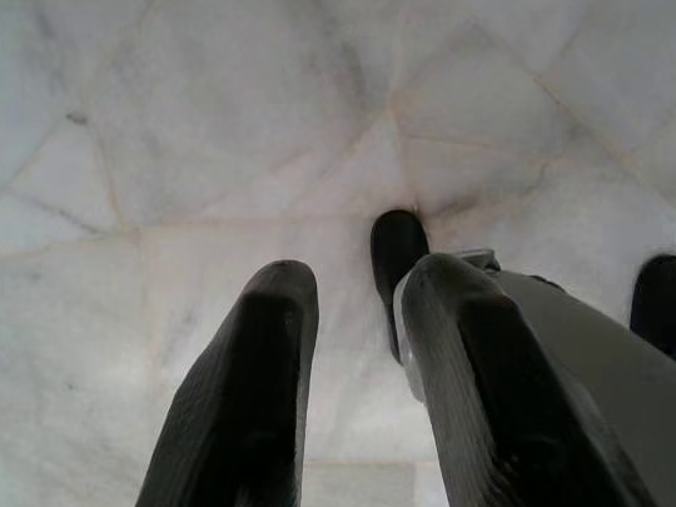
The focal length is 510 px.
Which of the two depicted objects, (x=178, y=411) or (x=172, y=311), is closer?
(x=178, y=411)

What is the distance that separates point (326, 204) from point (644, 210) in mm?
392

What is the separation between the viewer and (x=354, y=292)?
65.9 cm

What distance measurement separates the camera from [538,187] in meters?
0.636

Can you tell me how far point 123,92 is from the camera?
0.646 metres

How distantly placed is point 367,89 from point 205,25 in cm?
22.0

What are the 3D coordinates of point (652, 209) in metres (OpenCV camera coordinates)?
(0.386, -0.054, 0.632)

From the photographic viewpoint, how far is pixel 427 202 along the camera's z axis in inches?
25.43

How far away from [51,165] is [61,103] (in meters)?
0.083

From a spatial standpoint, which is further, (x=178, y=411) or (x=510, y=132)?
(x=510, y=132)

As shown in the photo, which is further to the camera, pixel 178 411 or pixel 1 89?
pixel 1 89

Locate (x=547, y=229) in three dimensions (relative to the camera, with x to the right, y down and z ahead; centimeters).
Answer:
(26.0, -3.0, 64.1)

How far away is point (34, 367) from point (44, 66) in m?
0.402

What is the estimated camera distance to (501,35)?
2.035ft

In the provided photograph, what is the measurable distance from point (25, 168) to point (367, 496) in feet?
2.057

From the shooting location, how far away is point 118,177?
2.156ft

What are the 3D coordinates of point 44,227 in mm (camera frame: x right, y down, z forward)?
(-392, -35, 669)

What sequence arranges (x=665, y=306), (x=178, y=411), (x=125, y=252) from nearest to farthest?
(x=178, y=411), (x=665, y=306), (x=125, y=252)

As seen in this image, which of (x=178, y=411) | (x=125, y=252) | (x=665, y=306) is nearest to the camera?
(x=178, y=411)

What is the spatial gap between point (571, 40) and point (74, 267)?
69.3 centimetres

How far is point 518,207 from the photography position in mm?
640

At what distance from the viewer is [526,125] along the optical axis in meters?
0.630

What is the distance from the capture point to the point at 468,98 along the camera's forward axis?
2.068 ft
